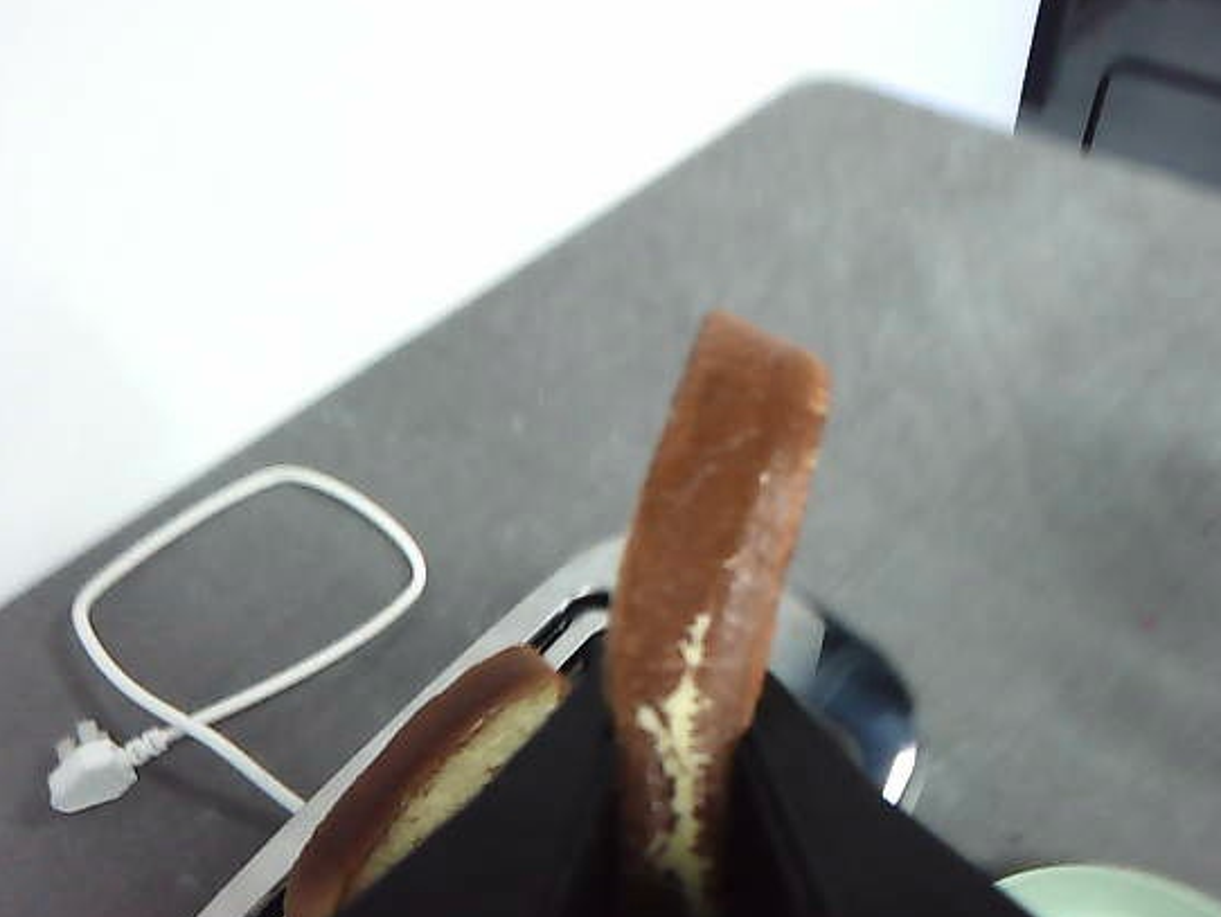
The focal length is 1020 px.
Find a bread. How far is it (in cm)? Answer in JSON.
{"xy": [444, 755], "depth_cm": 29.0}
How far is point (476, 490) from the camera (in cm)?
67.0
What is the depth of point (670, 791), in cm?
8.9
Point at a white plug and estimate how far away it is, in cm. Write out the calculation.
Location: (93, 771)
Edges: (53, 806), (115, 743)
Span in pixels = √((115 - 53)² + (806 - 743)²) = 88 px
Real span ≈ 4.2 cm
Distance = focal length × real span / span in pixels = 1020 × 4.2 / 88 = 48.7 cm
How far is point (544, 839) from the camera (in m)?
0.079
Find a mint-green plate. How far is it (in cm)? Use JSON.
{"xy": [1104, 909], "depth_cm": 46.7}
